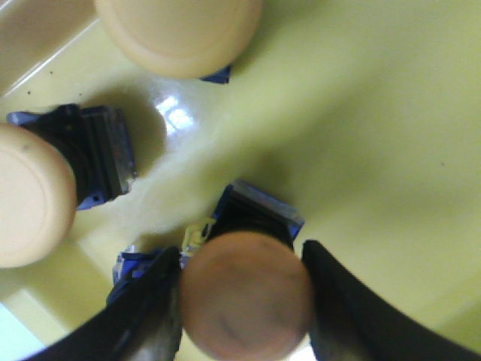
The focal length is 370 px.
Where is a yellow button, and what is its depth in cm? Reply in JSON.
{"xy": [37, 180], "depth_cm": 9.5}
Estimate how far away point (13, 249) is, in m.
0.10
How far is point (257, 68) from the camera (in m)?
0.17
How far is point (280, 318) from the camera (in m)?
0.09
